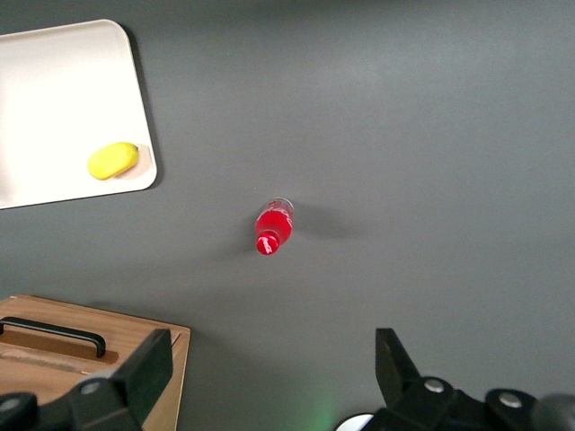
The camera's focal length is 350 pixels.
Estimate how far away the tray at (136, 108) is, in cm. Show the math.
Physical size ≈ 27.0 cm
Edge pixels: (56, 26), (80, 198)
Size in the image = √((80 − 56)² + (198 − 26)²) = 174 px
Distance from the camera = focal length × physical size / size in the image = 350 × 27.0 / 174 = 54.3 cm
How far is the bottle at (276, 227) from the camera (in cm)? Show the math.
Physical size ≈ 5.1 cm
Edge pixels: (254, 227), (292, 227)
Size in the image = 292 − 254 = 38 px
Distance from the camera = focal length × physical size / size in the image = 350 × 5.1 / 38 = 47.0 cm
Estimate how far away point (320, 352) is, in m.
0.651
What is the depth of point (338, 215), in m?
0.593
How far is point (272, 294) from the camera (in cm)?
62.6
